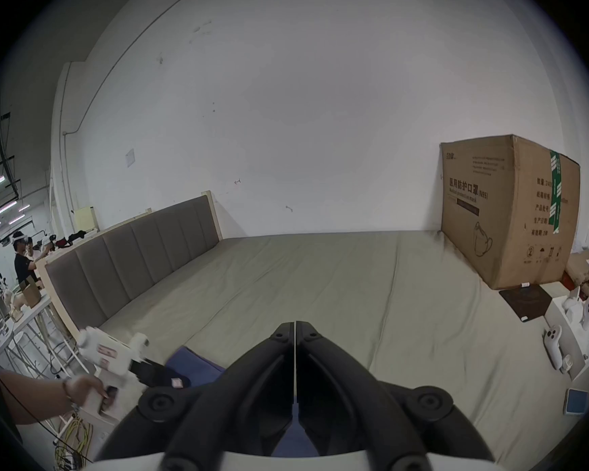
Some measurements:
Which is the more faraway one, the spot at pixel 385,174 or the spot at pixel 268,154? the spot at pixel 268,154
How far is the spot at pixel 186,347 from me, looking through this camera? No need to be exact. 42 centimeters
Now determine: the spot at pixel 367,327 or the spot at pixel 296,145, which is farther from the camera? the spot at pixel 296,145
